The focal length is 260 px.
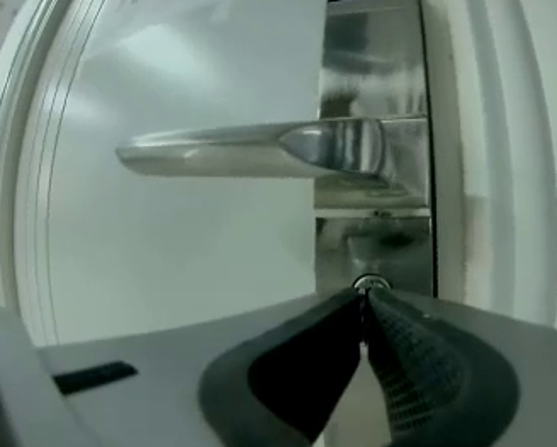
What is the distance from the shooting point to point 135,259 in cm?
23.9

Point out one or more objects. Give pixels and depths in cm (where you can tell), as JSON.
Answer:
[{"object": "little key", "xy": [369, 286]}, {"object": "door handle", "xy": [247, 145], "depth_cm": 9.5}, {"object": "lock", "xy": [376, 242], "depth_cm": 12.6}]

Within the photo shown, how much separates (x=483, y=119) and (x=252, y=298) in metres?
0.171

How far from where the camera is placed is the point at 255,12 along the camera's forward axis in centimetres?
17.6

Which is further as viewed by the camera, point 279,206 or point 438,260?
point 279,206

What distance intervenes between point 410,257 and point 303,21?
17.9 cm

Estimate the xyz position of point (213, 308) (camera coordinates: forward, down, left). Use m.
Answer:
(0.195, 0.061, 0.048)

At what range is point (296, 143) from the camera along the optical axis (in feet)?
0.285

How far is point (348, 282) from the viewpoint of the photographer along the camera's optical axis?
0.136m

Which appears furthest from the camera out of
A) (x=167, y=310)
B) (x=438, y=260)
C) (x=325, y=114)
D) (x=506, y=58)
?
(x=167, y=310)

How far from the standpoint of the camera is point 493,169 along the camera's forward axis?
0.269 feet

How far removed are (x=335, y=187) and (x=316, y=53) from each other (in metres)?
0.097

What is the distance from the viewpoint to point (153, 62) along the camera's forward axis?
0.234m

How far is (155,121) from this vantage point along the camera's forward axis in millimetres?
226

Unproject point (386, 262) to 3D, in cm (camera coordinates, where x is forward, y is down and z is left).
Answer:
(12.4, 2.2, -5.3)

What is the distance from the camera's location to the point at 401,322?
0.081 metres

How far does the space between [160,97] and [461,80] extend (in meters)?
0.248

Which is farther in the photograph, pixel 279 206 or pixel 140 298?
pixel 140 298
